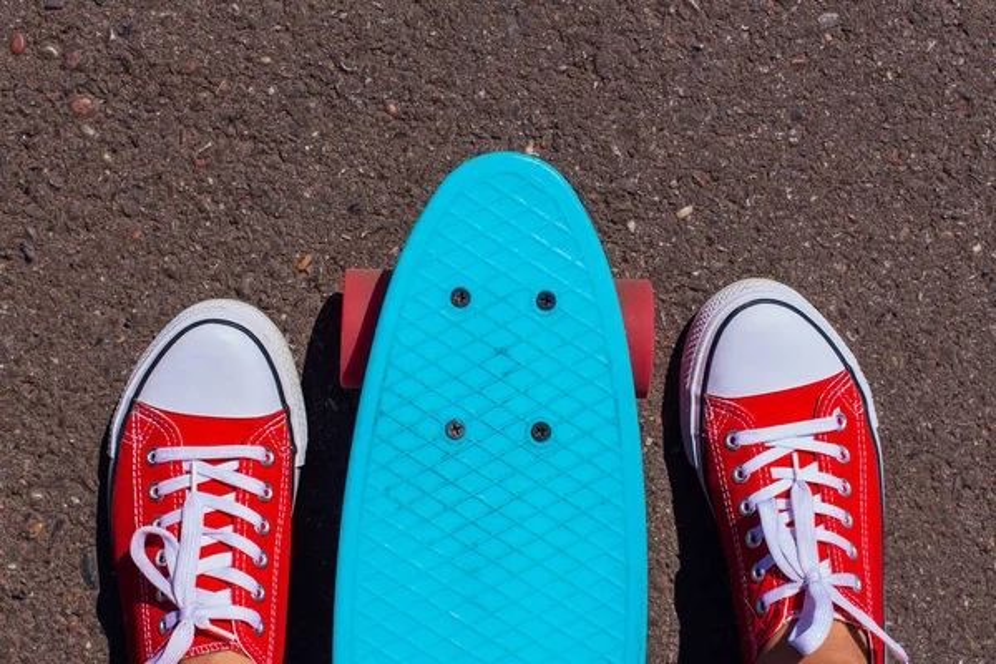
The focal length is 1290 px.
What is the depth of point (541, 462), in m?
0.600
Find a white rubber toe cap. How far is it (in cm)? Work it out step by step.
Pixel: (213, 375)
Edge pixels: (150, 374), (274, 377)
Size in pixels = √((274 - 150)² + (377 - 374)²) = 124 px
True size ≈ 6.3 cm
Distance = focal length · true size / size in pixels = 1290 · 6.3 / 124 = 65.5 cm
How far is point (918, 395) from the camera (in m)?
0.682
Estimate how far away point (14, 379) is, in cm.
67.0
